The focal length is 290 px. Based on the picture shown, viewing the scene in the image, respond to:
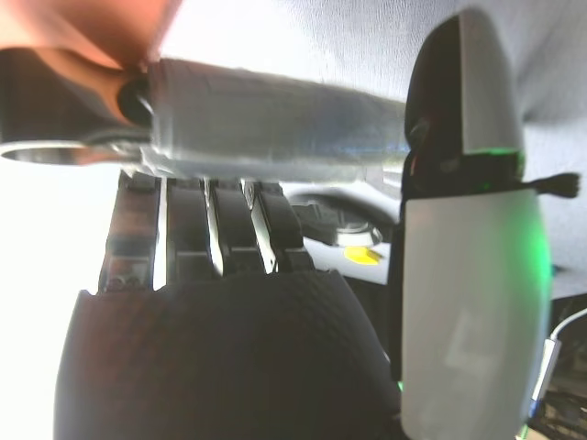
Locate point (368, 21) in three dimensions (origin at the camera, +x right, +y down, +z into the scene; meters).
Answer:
(0.035, -0.104, 0.137)

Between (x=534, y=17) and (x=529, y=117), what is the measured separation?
0.065m

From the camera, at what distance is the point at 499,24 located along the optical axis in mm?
125

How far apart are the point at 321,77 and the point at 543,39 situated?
11.1 cm

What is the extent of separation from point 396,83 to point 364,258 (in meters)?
0.377

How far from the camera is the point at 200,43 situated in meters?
0.174

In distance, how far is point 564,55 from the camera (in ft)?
0.422

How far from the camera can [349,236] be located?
0.422 meters

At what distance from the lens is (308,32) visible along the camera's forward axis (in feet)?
0.494

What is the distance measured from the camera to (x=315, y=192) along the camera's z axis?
33.5 cm

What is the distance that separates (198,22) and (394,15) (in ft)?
0.351

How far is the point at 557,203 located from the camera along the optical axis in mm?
235

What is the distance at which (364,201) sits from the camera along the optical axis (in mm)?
327

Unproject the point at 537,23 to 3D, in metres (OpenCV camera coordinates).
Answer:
(0.107, -0.094, 0.120)

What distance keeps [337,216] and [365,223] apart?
0.037m

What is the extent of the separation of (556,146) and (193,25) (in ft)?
0.780

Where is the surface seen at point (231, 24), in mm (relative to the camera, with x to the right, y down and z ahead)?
(-35, -117, 157)

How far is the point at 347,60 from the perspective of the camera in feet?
0.526
